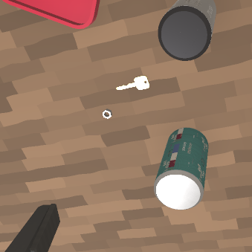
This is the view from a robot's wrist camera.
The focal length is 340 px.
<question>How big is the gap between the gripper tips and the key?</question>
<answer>42.5 centimeters from the fingertips.</answer>
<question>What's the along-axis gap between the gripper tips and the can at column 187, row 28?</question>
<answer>Approximately 26.1 centimeters.</answer>
